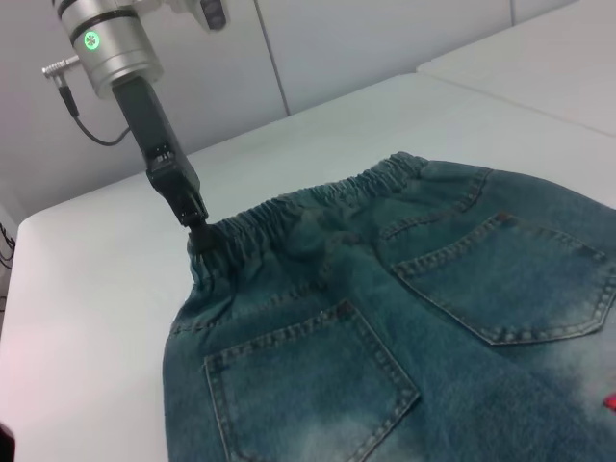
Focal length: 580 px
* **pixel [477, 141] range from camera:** 62.5 centimeters
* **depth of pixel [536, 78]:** 73.2 centimeters
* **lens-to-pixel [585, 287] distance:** 37.6 centimeters
